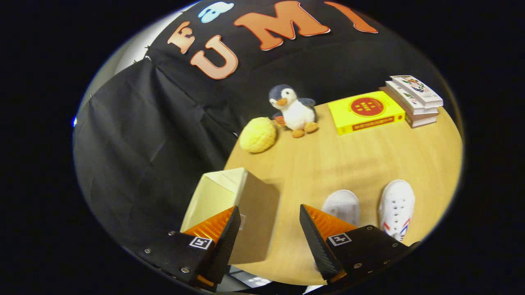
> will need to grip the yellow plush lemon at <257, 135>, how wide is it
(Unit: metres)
I'd say 0.171 metres.
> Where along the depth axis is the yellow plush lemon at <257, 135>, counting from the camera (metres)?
0.516 metres, roughly.
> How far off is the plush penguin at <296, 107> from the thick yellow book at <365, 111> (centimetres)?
Roughly 25.5 centimetres in a straight line.
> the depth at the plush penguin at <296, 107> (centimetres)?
Roughly 45.2 centimetres from the viewpoint.
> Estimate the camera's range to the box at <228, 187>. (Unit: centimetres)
The camera is 42.8 centimetres from the box at <228, 187>.
